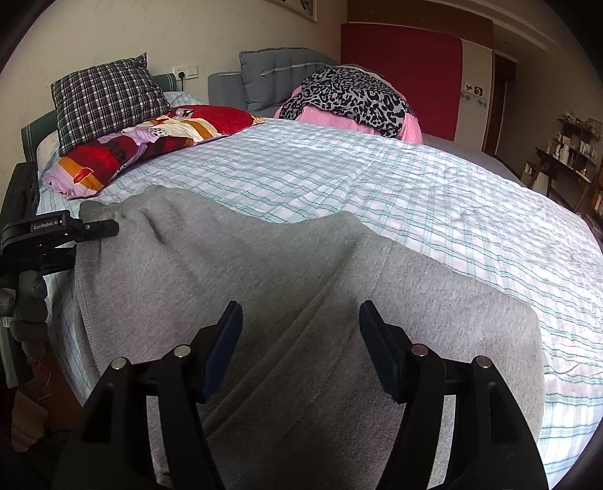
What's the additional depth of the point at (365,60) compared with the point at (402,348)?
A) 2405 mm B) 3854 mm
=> A
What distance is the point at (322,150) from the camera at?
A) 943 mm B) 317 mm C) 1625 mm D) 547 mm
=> D
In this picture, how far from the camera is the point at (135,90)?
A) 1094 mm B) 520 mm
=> B
